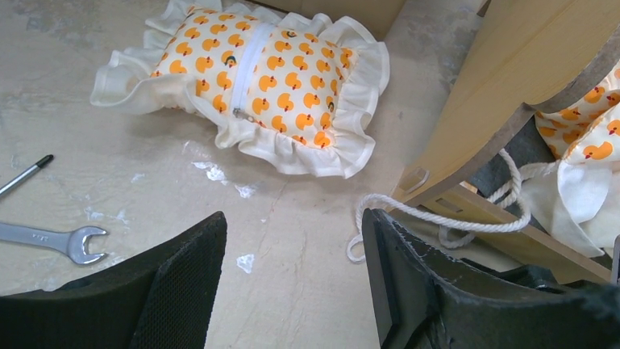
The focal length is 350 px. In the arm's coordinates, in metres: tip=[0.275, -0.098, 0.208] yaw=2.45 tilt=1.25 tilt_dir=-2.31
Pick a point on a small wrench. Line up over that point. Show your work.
Small wrench: pixel (65, 241)
Where the gripper would land: (279, 266)
Error right in the image ≈ -0.187 m
Error up in the image ≈ 0.015 m
Image right, in the arm's axes = (cos(yaw), sin(yaw)) = (cos(2.45), sin(2.45)) = (-0.770, 0.638)
Image up, in the arm's axes = (-sin(yaw), cos(yaw)) = (-0.638, -0.770)
Move = error right × image right + error up × image up = -0.187 × (-0.770, 0.638) + 0.015 × (-0.638, -0.770) = (0.134, -0.131) m
New position = tip + move = (0.275, -0.098) + (0.134, -0.131) = (0.409, -0.229) m
Distance to move = √(0.134² + (-0.131)²) = 0.187 m
Lined up before moving (within 0.02 m)? 0.187 ≥ 0.02, so no
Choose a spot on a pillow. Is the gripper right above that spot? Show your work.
Pillow: pixel (284, 77)
Where the gripper would land: (279, 266)
Error right in the image ≈ -0.006 m
Error up in the image ≈ 0.160 m
Image right, in the arm's axes = (cos(yaw), sin(yaw)) = (cos(2.45), sin(2.45)) = (-0.770, 0.638)
Image up, in the arm's axes = (-sin(yaw), cos(yaw)) = (-0.638, -0.770)
Move = error right × image right + error up × image up = -0.006 × (-0.770, 0.638) + 0.160 × (-0.638, -0.770) = (-0.097, -0.127) m
New position = tip + move = (0.275, -0.098) + (-0.097, -0.127) = (0.178, -0.225) m
Distance to move = √((-0.097)² + (-0.127)²) = 0.160 m
Lined up (within 0.02 m)? 0.160 ≥ 0.02, so no
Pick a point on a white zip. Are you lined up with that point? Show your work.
White zip: pixel (257, 41)
Where the gripper would land: (279, 266)
Error right in the image ≈ -0.033 m
Error up in the image ≈ 0.198 m
Image right, in the arm's axes = (cos(yaw), sin(yaw)) = (cos(2.45), sin(2.45)) = (-0.770, 0.638)
Image up, in the arm's axes = (-sin(yaw), cos(yaw)) = (-0.638, -0.770)
Move = error right × image right + error up × image up = -0.033 × (-0.770, 0.638) + 0.198 × (-0.638, -0.770) = (-0.101, -0.174) m
New position = tip + move = (0.275, -0.098) + (-0.101, -0.174) = (0.174, -0.272) m
Distance to move = √((-0.101)² + (-0.174)²) = 0.201 m
Lined up (within 0.02 m)? 0.201 ≥ 0.02, so no
